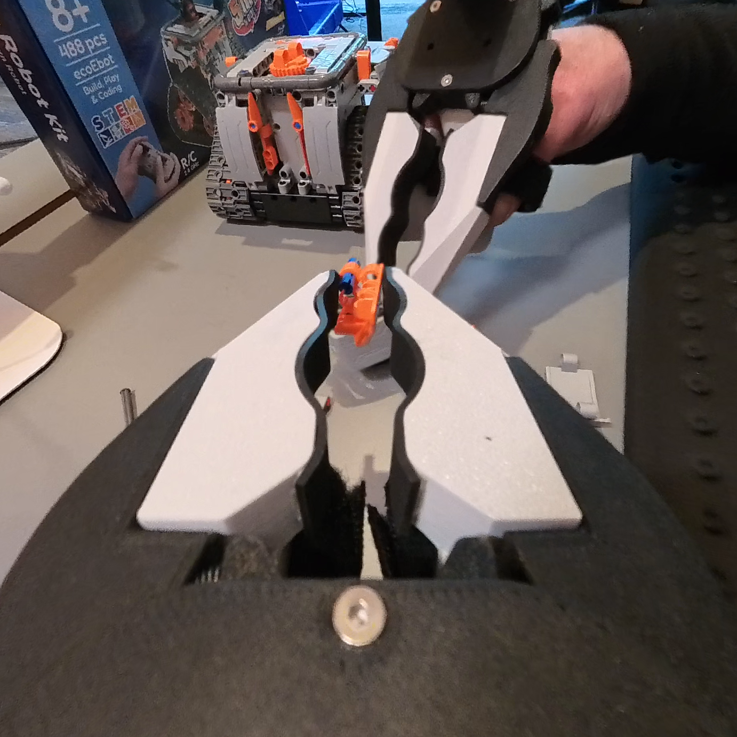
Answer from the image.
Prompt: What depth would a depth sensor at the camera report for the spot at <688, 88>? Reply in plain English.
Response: Depth: 9.2 inches.

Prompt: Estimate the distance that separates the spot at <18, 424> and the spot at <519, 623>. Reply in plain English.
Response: Roughly 11.8 inches in a straight line.

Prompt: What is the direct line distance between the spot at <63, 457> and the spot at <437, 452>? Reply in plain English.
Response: I'd say 9.6 inches.

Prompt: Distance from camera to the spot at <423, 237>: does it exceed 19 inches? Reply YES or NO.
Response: NO.

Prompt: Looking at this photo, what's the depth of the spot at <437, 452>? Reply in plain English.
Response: It's 3.0 inches away.

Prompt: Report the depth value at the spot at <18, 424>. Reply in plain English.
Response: 10.0 inches, roughly.

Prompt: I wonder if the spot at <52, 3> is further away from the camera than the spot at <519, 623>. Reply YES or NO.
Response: YES.

